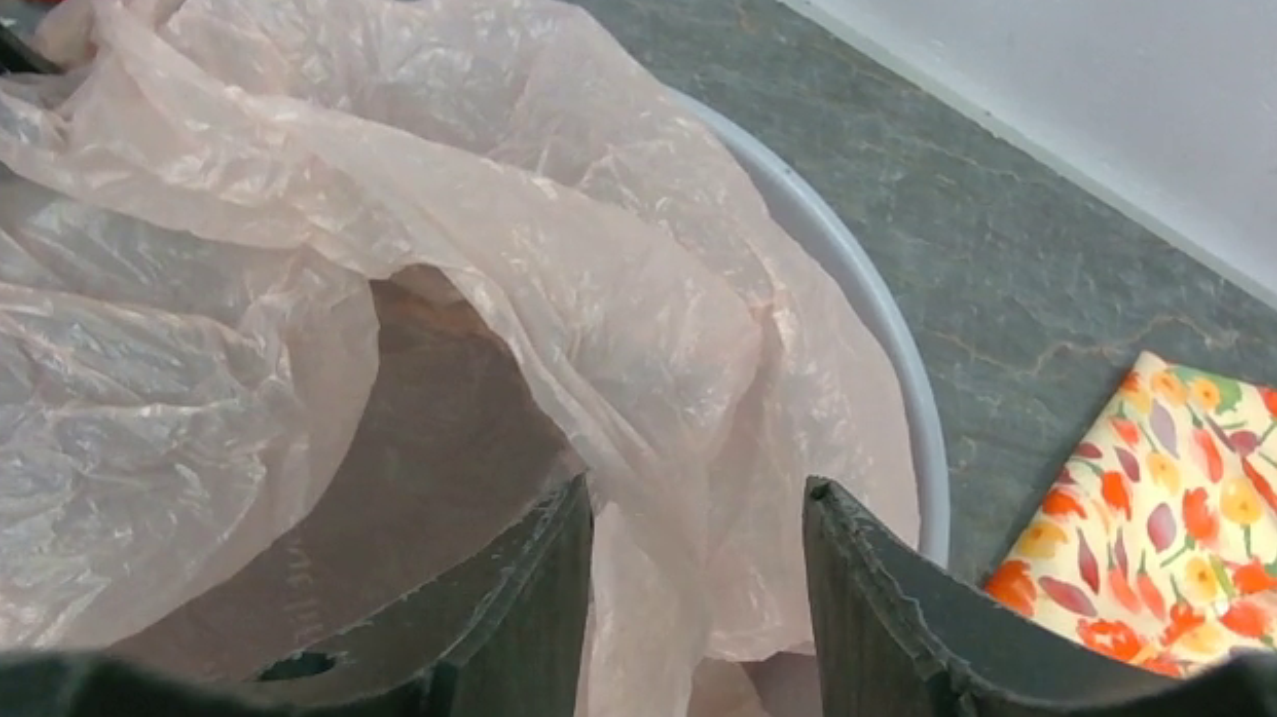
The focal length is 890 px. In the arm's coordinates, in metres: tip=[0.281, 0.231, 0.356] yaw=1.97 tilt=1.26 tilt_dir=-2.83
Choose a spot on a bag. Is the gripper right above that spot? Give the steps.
Bag: at (319, 165)
Where the gripper would land: (529, 659)
Gap right in the picture ≈ -0.074 m
Gap up in the picture ≈ 0.077 m
Picture right, in the arm's axes = (cos(yaw), sin(yaw)) = (cos(1.97), sin(1.97)) = (-0.389, 0.921)
Picture up, in the arm's axes = (-sin(yaw), cos(yaw)) = (-0.921, -0.389)
Move = gap right × picture right + gap up × picture up = -0.074 × (-0.389, 0.921) + 0.077 × (-0.921, -0.389) = (-0.042, -0.098) m
New position = tip + move = (0.281, 0.231) + (-0.042, -0.098) = (0.239, 0.133) m
Distance to move = √((-0.042)² + (-0.098)²) = 0.107 m
Lined up (within 0.02 m)? 0.107 ≥ 0.02, so no
